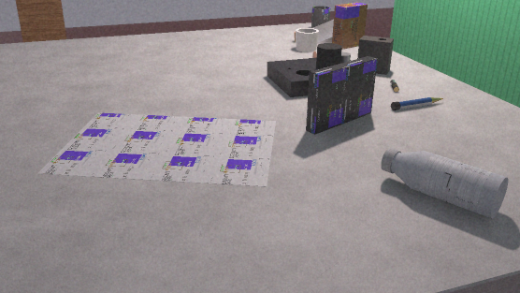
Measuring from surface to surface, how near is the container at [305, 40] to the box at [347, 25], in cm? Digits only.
4.4
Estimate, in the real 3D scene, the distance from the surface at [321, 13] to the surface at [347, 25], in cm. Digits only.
18.3
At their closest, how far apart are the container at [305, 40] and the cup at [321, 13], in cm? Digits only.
16.7
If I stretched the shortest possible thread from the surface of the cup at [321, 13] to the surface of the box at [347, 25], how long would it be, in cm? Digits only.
13.2
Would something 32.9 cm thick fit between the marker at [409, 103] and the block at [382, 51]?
No
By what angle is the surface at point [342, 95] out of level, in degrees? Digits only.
90
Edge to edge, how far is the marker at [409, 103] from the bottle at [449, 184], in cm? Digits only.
22.2
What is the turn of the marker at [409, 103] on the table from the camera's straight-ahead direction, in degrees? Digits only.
67
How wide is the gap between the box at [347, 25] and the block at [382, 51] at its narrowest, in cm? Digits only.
13.6
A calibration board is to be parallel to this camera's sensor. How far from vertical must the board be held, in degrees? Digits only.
26
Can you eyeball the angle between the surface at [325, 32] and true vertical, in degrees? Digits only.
71
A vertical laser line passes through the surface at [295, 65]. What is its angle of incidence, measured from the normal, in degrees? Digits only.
1
